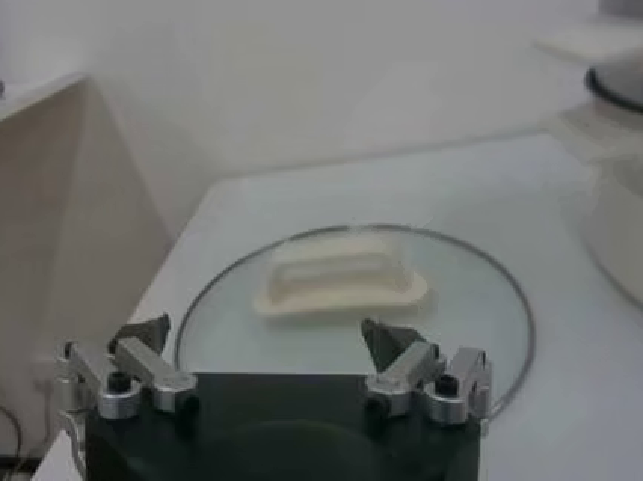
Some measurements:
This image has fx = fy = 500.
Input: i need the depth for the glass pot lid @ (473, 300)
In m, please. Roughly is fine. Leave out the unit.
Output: 0.39
